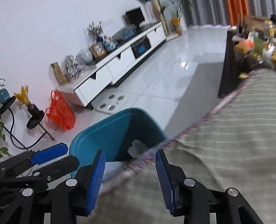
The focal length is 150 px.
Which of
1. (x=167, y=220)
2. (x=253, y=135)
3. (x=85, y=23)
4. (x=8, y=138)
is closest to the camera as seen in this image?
(x=167, y=220)

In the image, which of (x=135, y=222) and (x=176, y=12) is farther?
(x=176, y=12)

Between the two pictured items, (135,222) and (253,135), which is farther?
(253,135)

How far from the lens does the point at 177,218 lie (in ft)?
0.375

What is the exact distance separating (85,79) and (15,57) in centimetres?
80.6

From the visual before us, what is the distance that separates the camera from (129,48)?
1828 millimetres

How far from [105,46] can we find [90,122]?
0.940 m

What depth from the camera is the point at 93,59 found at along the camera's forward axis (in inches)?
65.26

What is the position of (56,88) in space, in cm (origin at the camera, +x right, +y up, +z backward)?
(-89.1, 26.4, -149.4)

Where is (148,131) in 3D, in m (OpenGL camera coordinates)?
(0.023, -0.045, -0.349)

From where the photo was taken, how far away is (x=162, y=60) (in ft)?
6.641

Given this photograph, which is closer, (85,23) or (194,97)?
(194,97)

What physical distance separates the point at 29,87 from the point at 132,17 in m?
1.862

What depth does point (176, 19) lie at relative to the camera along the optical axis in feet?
8.121

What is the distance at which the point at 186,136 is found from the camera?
0.179m

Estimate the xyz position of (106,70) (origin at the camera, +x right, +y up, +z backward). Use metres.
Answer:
(-0.350, 0.471, -1.634)

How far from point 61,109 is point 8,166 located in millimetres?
1440

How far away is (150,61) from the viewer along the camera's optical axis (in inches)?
82.98

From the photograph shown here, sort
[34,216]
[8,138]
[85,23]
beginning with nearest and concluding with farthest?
[34,216] → [8,138] → [85,23]

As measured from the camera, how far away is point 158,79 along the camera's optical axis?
5.475 feet

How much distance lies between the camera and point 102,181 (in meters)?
0.171

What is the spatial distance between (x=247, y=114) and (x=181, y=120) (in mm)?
1002

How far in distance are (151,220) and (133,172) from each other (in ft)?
0.201
